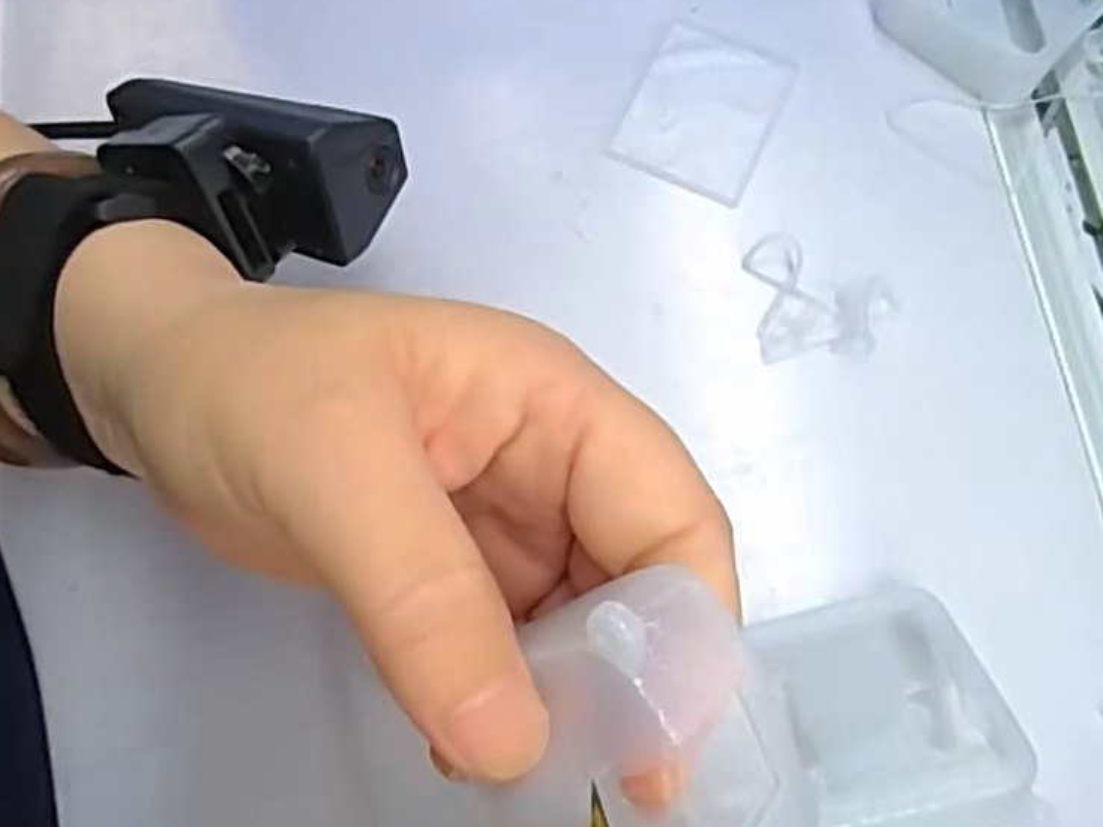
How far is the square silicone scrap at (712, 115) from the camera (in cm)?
29.5
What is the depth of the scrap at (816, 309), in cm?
27.6
